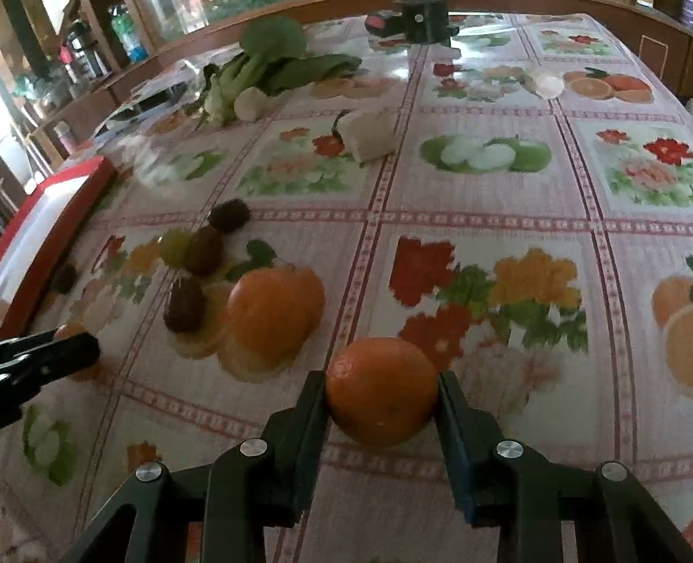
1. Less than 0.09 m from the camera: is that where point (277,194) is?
No
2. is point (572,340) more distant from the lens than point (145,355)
No
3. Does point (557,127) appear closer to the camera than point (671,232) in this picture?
No
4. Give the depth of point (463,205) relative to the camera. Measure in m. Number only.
0.182
